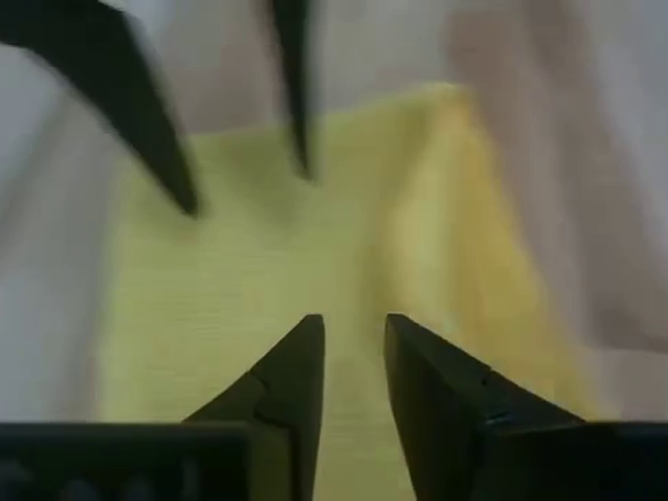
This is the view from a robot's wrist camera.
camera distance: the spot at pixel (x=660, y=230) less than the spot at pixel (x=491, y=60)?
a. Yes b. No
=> a. Yes
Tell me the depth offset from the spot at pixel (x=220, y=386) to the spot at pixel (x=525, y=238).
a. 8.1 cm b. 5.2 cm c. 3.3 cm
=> c. 3.3 cm
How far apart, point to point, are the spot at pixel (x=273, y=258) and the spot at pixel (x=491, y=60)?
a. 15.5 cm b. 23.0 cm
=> a. 15.5 cm
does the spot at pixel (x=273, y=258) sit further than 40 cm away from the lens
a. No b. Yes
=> a. No
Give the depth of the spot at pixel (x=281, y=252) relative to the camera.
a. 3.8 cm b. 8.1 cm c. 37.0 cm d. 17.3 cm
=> d. 17.3 cm
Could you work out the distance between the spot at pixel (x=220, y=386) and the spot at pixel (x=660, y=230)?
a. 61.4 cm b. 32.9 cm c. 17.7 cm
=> c. 17.7 cm
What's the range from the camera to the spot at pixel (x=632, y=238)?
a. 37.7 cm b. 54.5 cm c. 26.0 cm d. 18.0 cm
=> d. 18.0 cm
